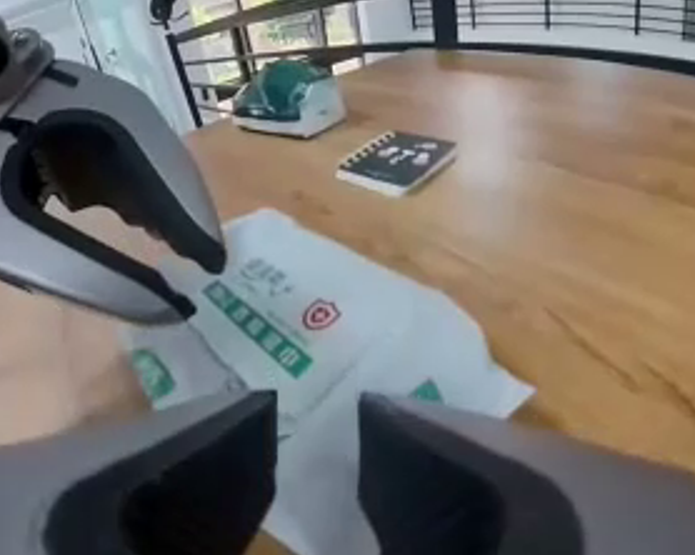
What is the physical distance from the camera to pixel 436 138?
1.298 ft

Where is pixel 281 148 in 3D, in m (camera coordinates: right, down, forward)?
(-0.083, -0.161, 0.448)

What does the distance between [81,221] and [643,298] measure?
20.86 inches

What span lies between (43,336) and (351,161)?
315 mm

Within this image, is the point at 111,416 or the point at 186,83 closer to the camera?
the point at 111,416

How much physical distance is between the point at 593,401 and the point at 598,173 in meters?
0.222

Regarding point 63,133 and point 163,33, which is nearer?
point 63,133

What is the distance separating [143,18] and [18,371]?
2.605 m

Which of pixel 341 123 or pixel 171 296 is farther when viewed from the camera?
pixel 341 123

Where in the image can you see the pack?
[316, 326]

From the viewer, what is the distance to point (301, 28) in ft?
18.639

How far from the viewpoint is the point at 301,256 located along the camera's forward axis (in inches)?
8.00

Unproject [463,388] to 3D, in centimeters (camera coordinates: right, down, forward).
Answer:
(4.6, 4.5, 14.9)

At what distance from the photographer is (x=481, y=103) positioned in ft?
1.517

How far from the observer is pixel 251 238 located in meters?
0.226

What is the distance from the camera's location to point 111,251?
118mm

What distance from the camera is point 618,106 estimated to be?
38.8cm

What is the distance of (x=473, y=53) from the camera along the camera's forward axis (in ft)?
2.366
